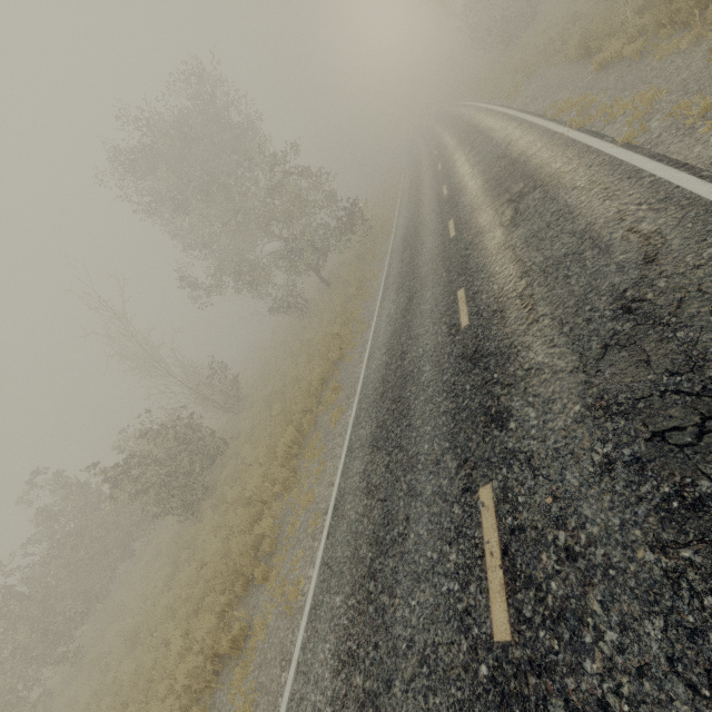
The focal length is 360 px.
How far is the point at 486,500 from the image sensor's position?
4.12 metres

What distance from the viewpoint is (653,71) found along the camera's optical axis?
779 centimetres

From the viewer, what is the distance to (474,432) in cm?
496

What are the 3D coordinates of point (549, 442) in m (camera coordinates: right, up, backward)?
(2.14, -0.96, -3.96)

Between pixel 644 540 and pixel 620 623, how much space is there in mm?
636

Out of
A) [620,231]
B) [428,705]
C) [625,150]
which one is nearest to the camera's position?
[428,705]

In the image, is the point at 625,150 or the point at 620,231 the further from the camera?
the point at 625,150

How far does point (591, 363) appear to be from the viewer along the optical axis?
4164 mm

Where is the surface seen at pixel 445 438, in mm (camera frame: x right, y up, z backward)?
(1351, -1250, -5371)

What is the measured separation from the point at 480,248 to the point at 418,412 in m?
4.65

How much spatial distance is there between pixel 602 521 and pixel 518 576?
916 mm

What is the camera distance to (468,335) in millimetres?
6617

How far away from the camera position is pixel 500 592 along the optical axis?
3.38 meters

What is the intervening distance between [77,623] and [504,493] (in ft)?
71.6

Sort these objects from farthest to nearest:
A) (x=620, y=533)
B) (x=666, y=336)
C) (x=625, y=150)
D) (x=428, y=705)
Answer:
(x=625, y=150), (x=666, y=336), (x=428, y=705), (x=620, y=533)

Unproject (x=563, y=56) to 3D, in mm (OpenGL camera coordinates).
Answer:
(8146, 11771, -13977)

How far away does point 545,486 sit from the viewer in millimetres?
3670

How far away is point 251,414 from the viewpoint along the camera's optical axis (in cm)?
1972

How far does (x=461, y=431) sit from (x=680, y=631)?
3.00m

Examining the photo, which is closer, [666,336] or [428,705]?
[428,705]

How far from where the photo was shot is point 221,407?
2423 centimetres

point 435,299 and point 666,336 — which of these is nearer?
point 666,336
